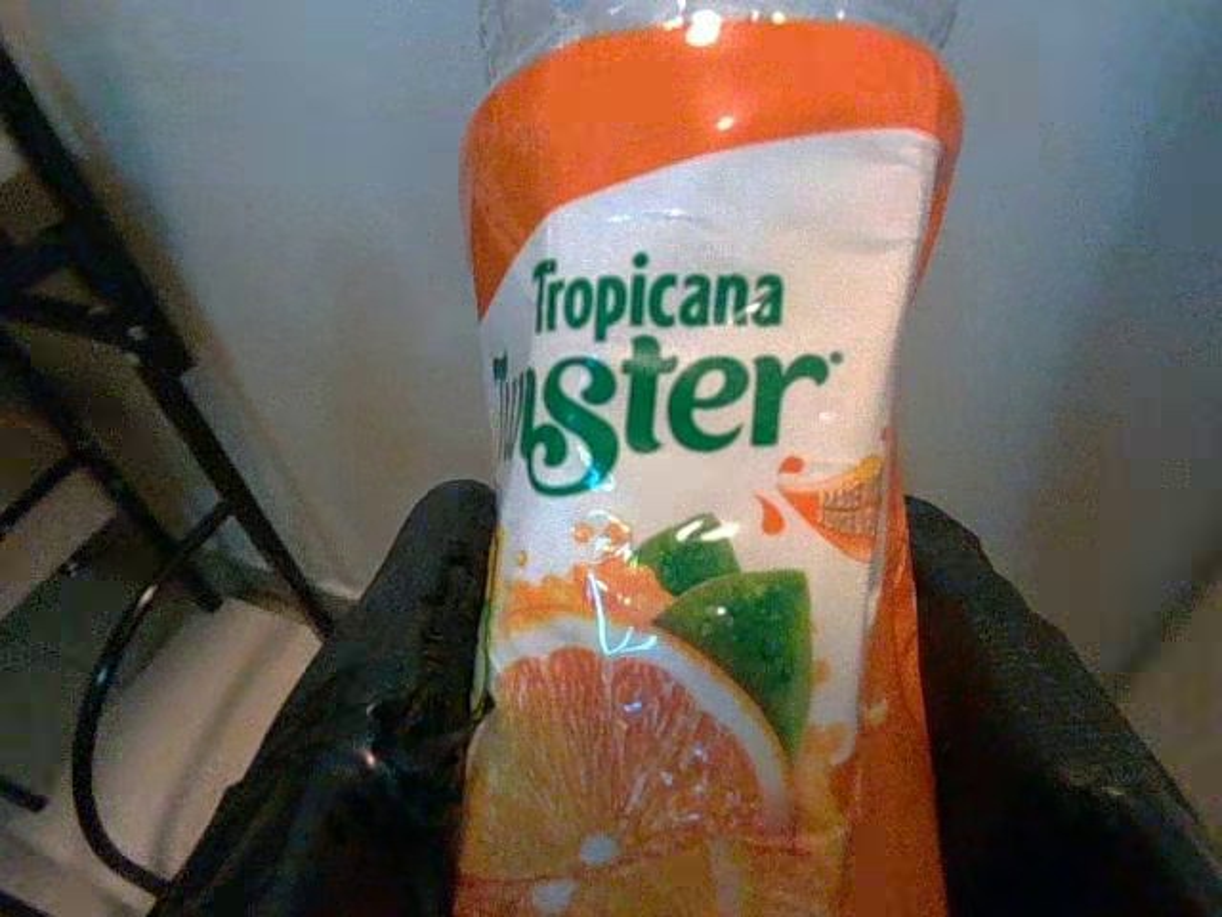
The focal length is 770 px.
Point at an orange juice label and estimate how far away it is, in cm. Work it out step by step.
Location: (707, 497)
Edges: (496, 456), (895, 460)
Size in the image = √((895 - 496)² + (460 - 456)²) = 399 px
True size ≈ 3.5 cm
Depth = focal length · true size / size in the image = 770 · 3.5 / 399 = 6.8 cm
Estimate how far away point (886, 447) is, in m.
0.07
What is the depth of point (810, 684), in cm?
6.1
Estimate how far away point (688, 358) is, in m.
0.06
